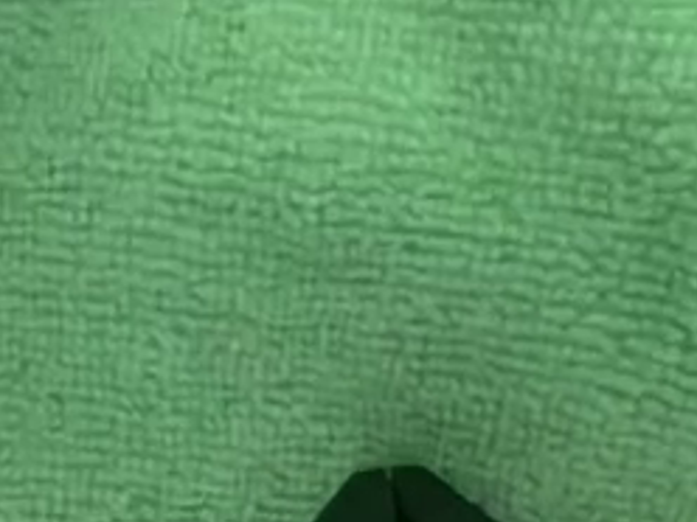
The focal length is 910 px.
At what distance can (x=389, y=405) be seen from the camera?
0.352ft

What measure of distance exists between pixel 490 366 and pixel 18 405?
2.18 inches

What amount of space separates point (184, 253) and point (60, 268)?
1.4 centimetres

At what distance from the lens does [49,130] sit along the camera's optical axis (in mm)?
103

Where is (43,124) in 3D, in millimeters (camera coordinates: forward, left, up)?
(103, 35, 15)

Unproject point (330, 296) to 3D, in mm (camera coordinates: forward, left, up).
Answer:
(105, 2, -4)

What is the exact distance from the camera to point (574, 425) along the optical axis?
11.0 centimetres

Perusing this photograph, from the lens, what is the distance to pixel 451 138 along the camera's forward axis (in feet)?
0.348

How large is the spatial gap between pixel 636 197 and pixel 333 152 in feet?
0.117

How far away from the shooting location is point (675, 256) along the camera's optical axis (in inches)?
4.28

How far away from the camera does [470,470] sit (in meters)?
0.109

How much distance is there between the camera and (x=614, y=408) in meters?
0.110

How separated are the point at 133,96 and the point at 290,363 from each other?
0.035 meters

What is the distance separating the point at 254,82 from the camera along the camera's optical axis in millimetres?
104

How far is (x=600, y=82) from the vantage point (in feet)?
0.351

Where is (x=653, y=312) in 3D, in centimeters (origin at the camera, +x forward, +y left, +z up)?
(10.9, -3.6, -0.6)

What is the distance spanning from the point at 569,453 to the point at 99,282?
59mm

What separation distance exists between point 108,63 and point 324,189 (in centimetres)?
2.8
